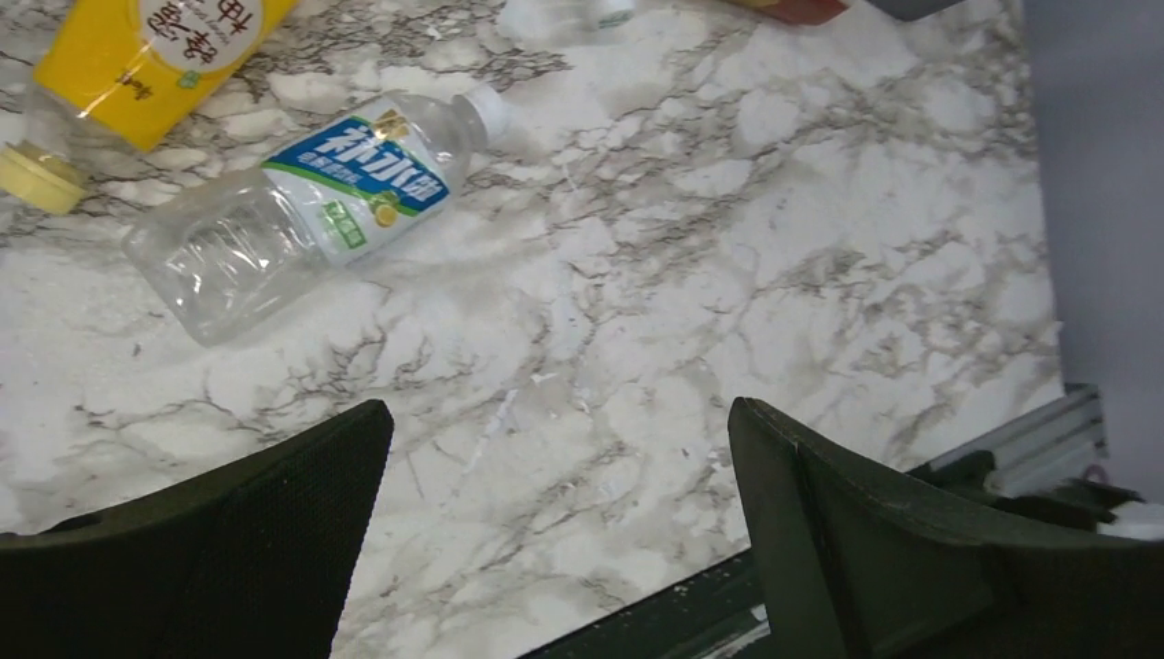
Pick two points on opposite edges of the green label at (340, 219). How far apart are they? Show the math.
Real size ≈ 2.4 cm
Endpoints: (328, 202), (360, 246)
Size in pixels = √((360 - 328)² + (246 - 202)²) = 54 px
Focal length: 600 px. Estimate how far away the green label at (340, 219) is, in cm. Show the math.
Distance = focal length × real size / size in pixels = 600 × 2.4 / 54 = 26.7 cm
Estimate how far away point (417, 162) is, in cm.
29.3
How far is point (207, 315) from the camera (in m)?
0.28
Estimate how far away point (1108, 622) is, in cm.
4.8
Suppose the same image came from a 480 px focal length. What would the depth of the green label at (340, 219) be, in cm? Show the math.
Distance = focal length × real size / size in pixels = 480 × 2.4 / 54 = 21.3 cm
